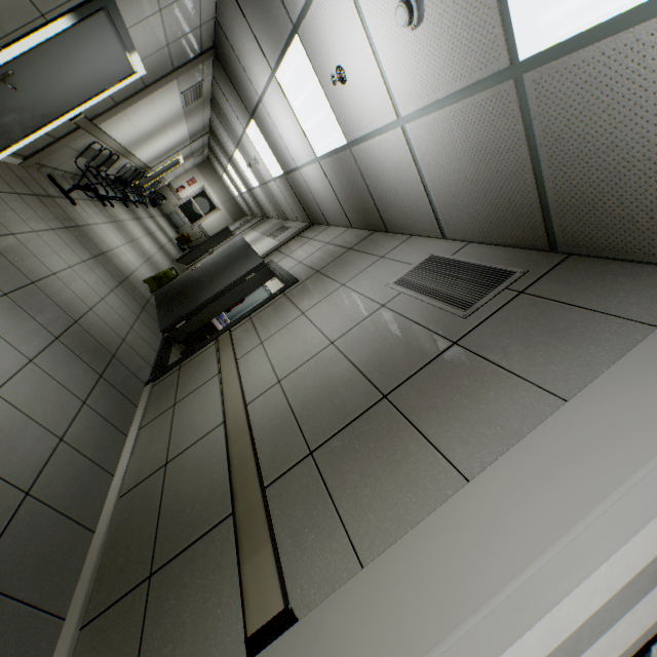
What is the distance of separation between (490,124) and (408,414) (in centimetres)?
162

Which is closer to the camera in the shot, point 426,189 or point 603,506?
point 603,506

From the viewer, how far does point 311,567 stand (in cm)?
125

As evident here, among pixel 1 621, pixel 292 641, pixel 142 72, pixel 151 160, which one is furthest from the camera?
pixel 151 160

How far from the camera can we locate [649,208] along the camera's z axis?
1401 mm

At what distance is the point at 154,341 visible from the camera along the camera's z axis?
494 centimetres

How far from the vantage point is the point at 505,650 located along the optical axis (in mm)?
1021

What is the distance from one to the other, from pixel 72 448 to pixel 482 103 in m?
3.42

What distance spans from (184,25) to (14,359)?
13.8 feet

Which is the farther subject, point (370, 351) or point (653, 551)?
point (370, 351)

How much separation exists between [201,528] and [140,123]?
7.11 meters

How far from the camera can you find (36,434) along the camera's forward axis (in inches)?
85.2

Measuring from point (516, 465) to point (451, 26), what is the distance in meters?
2.06

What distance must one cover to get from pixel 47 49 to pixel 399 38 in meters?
3.22

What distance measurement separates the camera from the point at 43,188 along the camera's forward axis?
491cm

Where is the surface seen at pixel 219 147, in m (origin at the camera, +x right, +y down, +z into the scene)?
(-3.47, -5.76, 10.44)

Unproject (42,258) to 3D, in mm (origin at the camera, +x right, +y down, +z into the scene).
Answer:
(-3162, -778, 3633)

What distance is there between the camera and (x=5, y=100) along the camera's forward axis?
10.6 feet

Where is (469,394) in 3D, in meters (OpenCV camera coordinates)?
(0.64, 0.30, 1.50)

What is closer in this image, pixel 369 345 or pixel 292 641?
pixel 292 641

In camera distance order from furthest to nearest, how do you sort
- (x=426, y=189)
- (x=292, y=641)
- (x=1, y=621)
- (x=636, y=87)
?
(x=426, y=189) → (x=1, y=621) → (x=636, y=87) → (x=292, y=641)

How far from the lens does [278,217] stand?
29.7 feet

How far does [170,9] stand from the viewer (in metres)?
3.52
